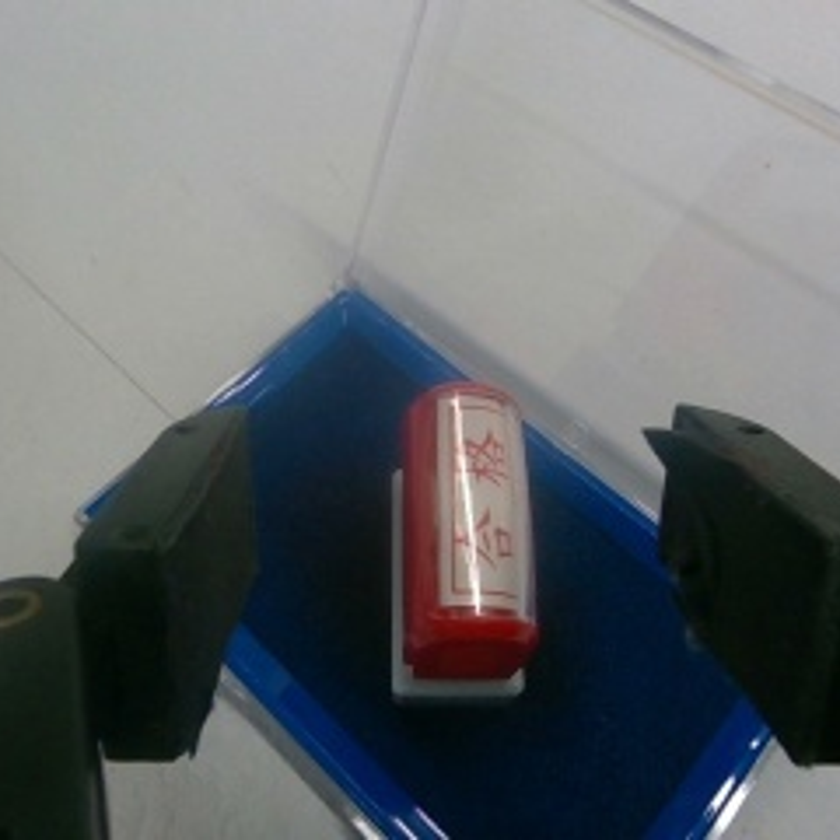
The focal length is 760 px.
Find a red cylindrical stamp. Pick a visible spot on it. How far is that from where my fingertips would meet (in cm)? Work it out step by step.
Where the fingertips would meet: pixel (450, 463), depth ≈ 11.2 cm
Red cylindrical stamp: pixel (481, 624), depth ≈ 11.2 cm
Forward = object depth − fingertip depth = 11.2 − 11.2 = 0.0 cm
Right of the fingertips ≈ 0.5 cm
Down from the fingertips ≈ 2.4 cm
Straight-line distance = √(forward² + right² + down²) = √(0.0² + 0.5² + 2.4²) = 2.5 cm
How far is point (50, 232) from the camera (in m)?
0.221
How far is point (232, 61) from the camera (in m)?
0.253
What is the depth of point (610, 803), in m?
0.140
